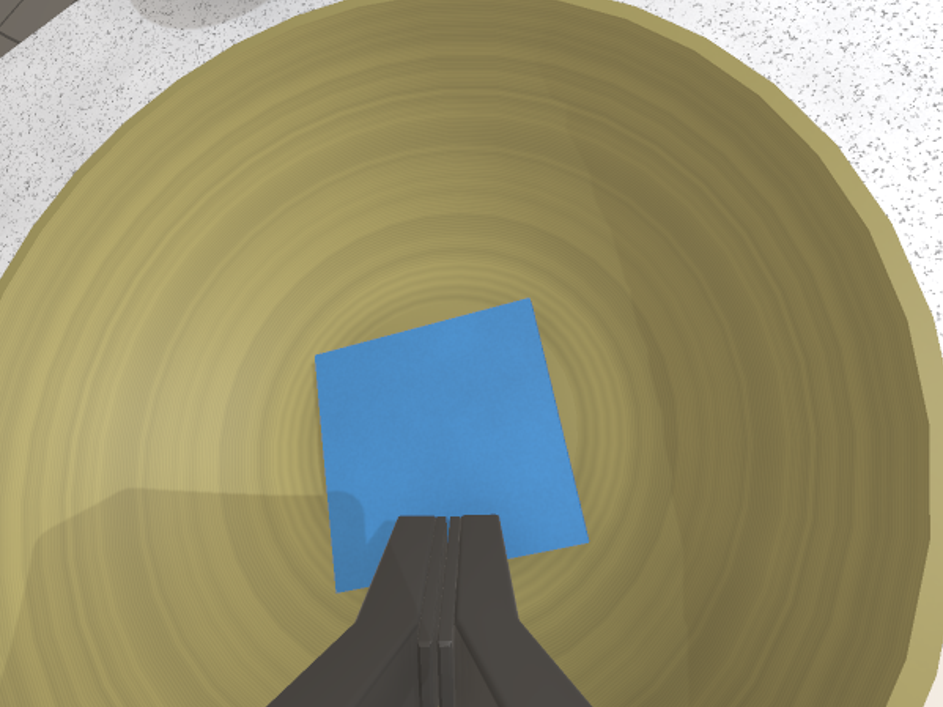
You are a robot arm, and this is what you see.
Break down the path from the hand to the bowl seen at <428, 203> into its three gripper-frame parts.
0.6 cm to the left / 7.1 cm up / 4.5 cm forward
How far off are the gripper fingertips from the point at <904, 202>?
13.3 cm
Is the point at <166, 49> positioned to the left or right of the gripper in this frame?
Left
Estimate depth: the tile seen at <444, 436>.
11.8 cm
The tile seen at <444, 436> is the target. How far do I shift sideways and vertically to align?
0.2 cm to the left / 1.8 cm up
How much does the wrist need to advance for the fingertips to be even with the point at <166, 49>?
12.5 cm
